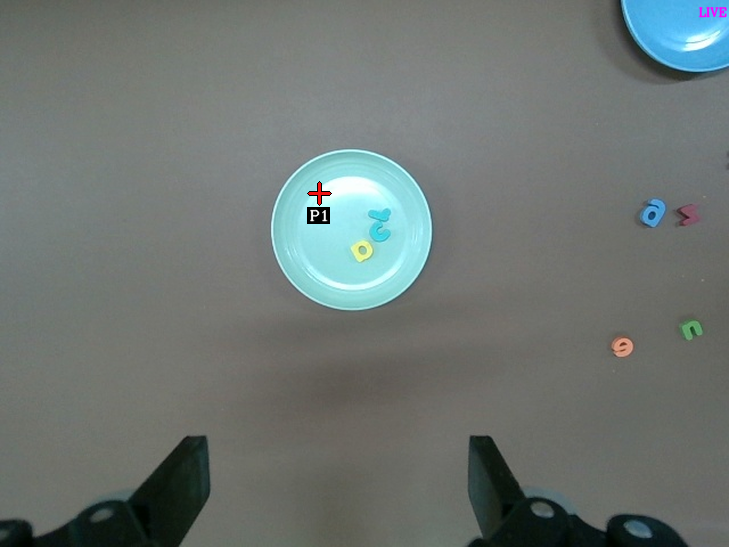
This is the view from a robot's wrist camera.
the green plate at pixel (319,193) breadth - 0.197 m
